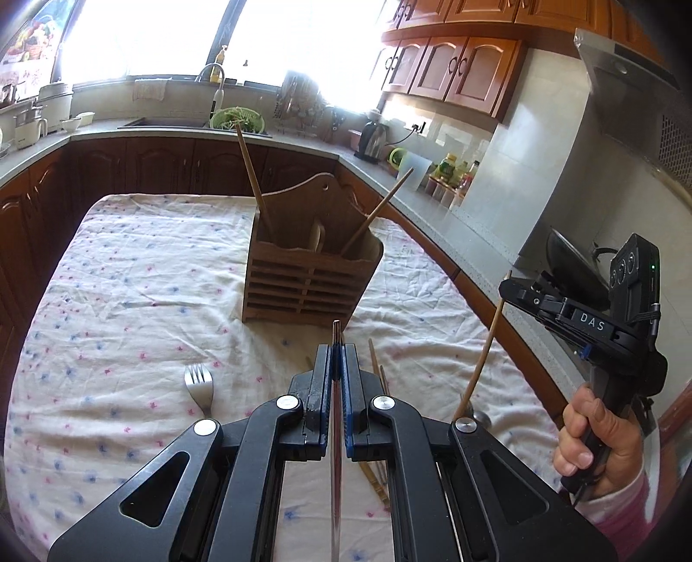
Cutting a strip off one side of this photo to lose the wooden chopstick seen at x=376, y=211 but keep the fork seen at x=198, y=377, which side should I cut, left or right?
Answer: Right.
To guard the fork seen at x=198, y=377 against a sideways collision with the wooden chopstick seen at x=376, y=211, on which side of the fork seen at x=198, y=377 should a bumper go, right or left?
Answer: Right.
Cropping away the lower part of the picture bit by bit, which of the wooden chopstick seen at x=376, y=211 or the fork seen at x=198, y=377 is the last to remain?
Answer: The wooden chopstick.
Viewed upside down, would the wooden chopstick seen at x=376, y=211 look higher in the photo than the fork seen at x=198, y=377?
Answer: No.
